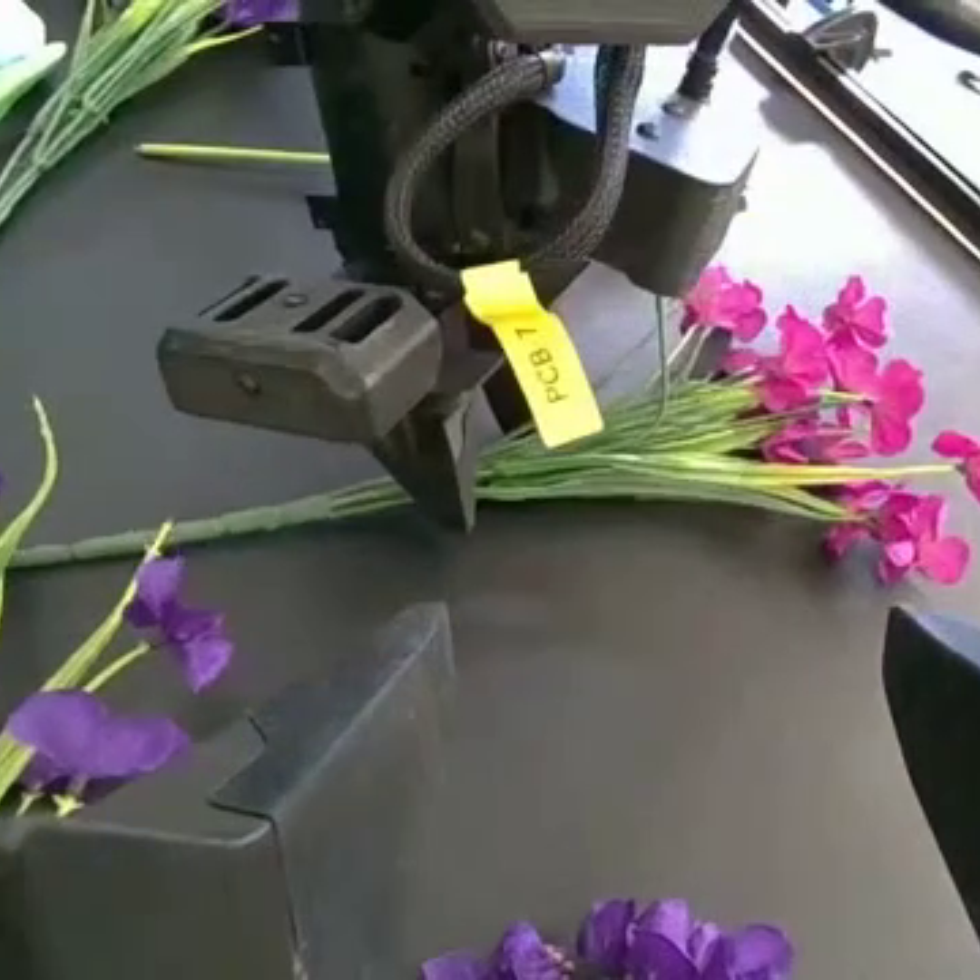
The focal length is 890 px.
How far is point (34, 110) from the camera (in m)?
0.37
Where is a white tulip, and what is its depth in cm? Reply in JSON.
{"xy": [6, 42], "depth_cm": 36.7}
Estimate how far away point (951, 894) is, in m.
0.26
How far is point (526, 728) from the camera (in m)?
0.26
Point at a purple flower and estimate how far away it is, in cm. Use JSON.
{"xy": [183, 627], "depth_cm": 20.8}
